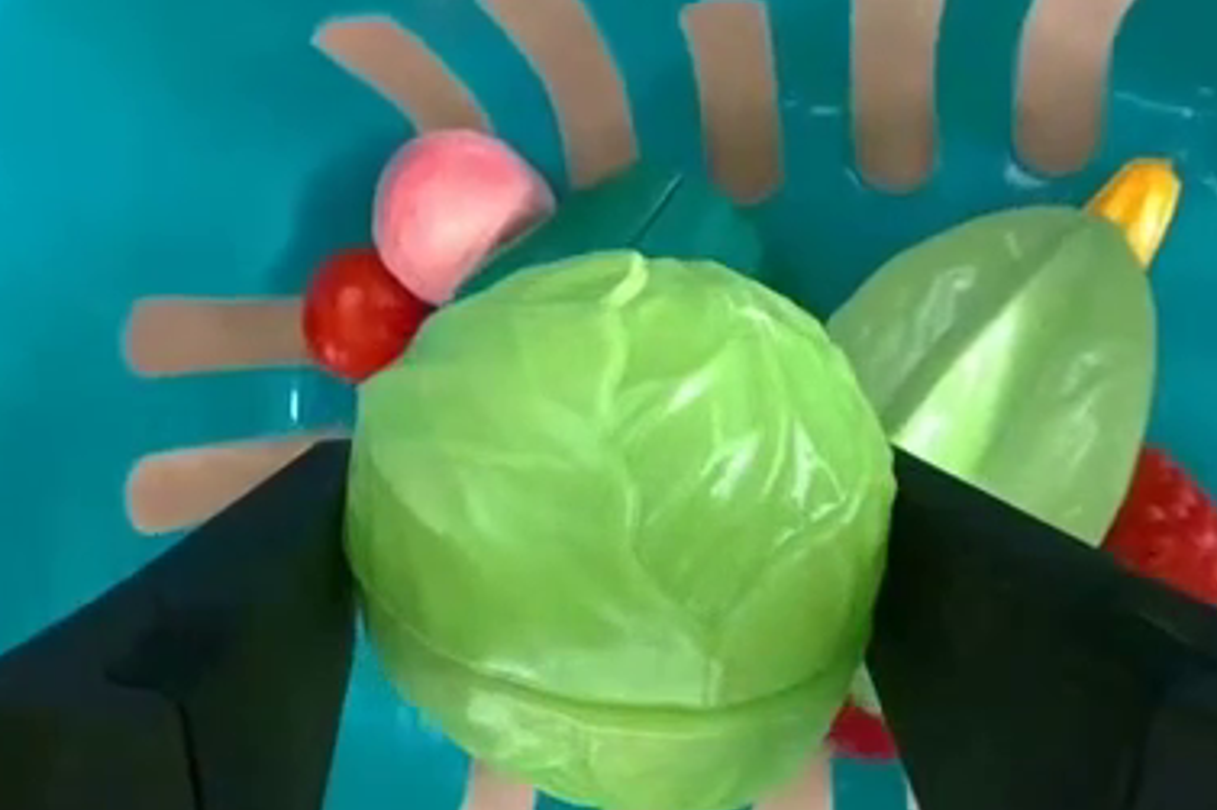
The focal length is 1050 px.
What gripper opening do I need for the round green cabbage (cm)?
4.6 cm
How far from the camera would you say the round green cabbage is (cm)?
8.3 cm
